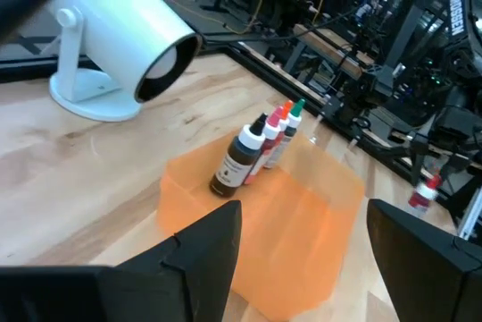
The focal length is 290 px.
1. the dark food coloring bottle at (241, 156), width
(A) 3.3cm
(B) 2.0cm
A
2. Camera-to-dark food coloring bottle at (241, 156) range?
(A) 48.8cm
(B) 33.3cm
B
